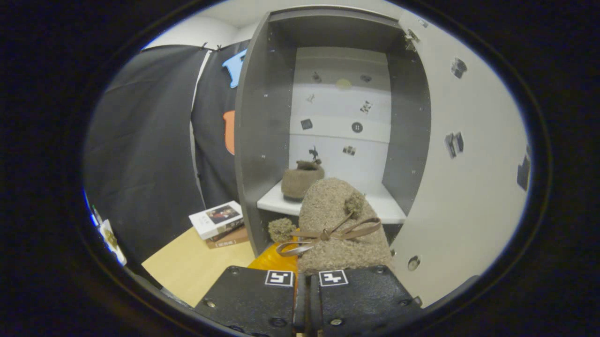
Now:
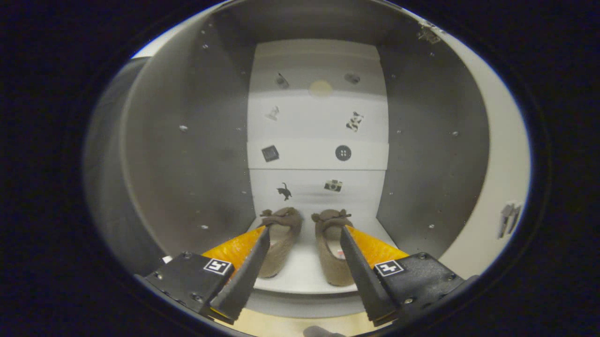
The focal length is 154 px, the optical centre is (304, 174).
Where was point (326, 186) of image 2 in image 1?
[344, 150]
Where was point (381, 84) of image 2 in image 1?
[387, 82]
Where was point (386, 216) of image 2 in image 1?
[388, 176]
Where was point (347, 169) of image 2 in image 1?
[359, 139]
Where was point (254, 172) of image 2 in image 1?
[293, 136]
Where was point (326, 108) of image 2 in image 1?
[346, 97]
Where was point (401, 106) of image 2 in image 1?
[399, 98]
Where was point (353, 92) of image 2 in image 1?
[365, 87]
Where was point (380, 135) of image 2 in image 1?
[384, 117]
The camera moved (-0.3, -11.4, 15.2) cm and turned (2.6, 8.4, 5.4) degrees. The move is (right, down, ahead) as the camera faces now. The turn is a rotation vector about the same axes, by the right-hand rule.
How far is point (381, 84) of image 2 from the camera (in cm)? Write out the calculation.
Match in image 1: (387, 82)
Lens distortion: too large to triangulate
Estimated depth ≈ 30.4 cm
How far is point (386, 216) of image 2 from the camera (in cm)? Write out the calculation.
Match in image 1: (388, 176)
Lens distortion: too large to triangulate
Estimated depth ≈ 33.8 cm
